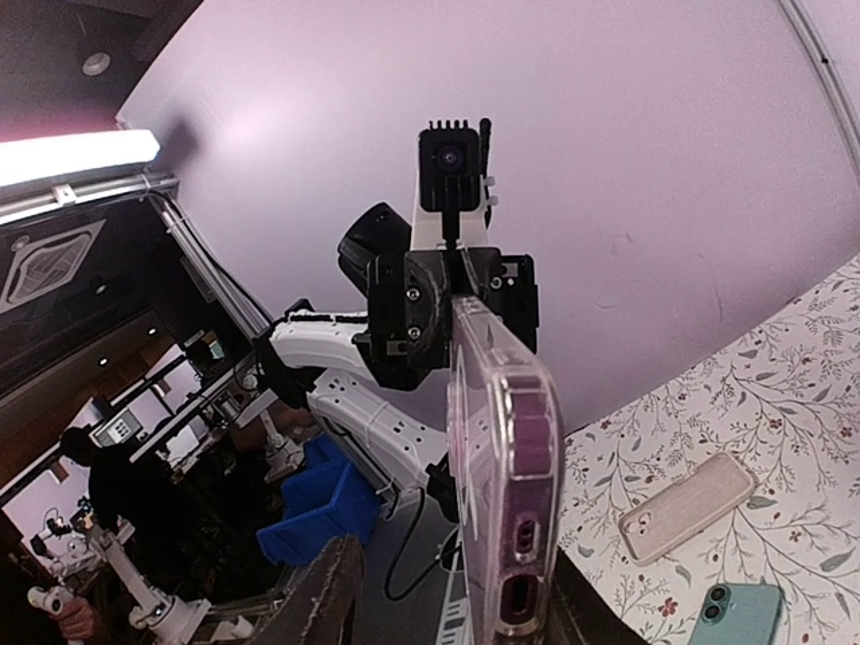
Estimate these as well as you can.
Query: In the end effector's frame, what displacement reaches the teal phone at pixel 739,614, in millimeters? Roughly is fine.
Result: Right by 252 millimeters; down by 244 millimeters; forward by 72 millimeters.
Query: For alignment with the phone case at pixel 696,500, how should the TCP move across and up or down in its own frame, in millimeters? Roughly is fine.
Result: Right by 279 millimeters; down by 257 millimeters.
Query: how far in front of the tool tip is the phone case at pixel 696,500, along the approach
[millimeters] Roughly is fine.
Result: 221 millimeters.
